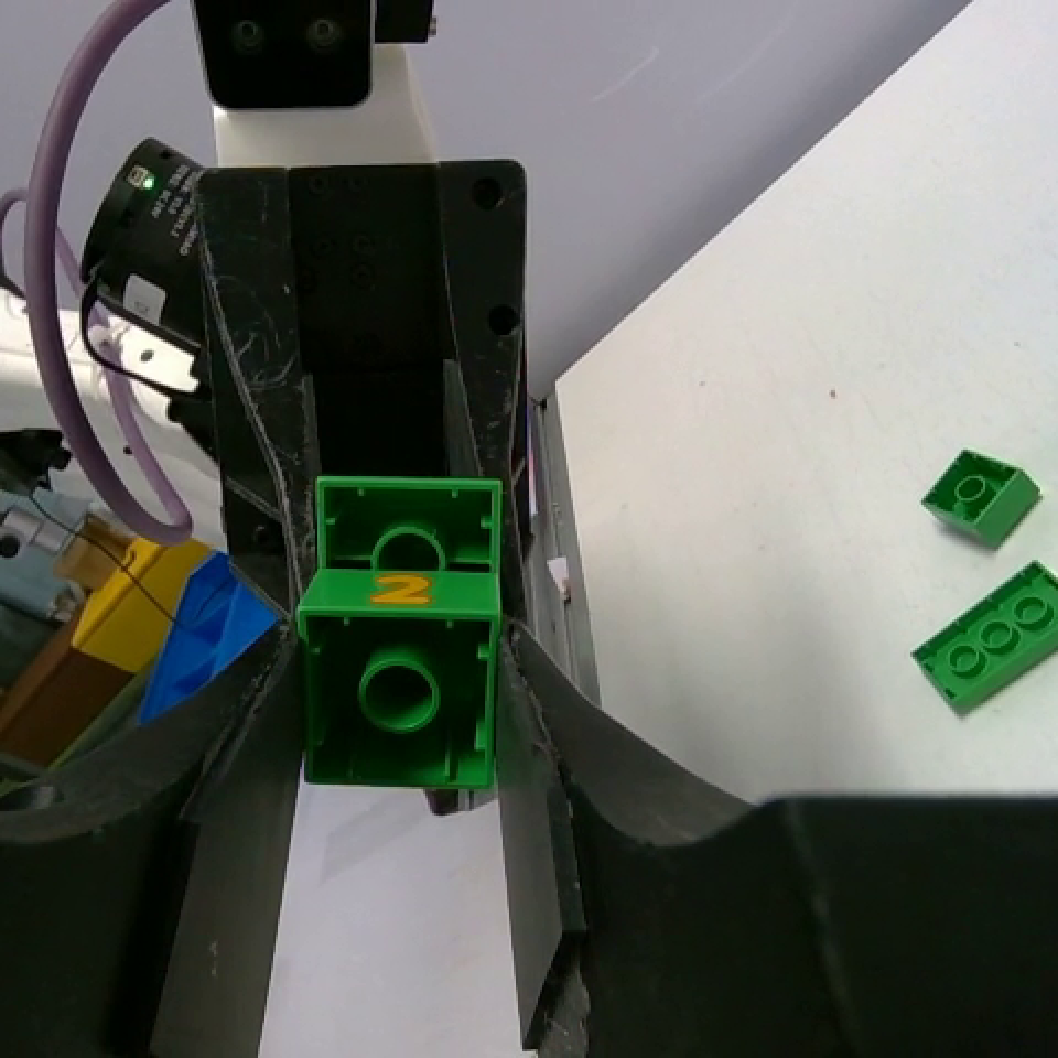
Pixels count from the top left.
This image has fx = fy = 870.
How far does the camera sit from the green studded plastic brick at (x=1030, y=616)? Use inches. Round it.
14
check: width of the green lego at (x=400, y=611) < 2 inches? Reply YES or NO.
YES
Kindly provide the distance between the green studded plastic brick at (x=1030, y=616) and the green lego at (x=400, y=611). Use inches. Round it.
13
Say the depth of the green lego at (x=400, y=611). Use inches. Round it.
5
How much does the green lego at (x=400, y=611) measure along its longest side? Use inches. Round it.
2
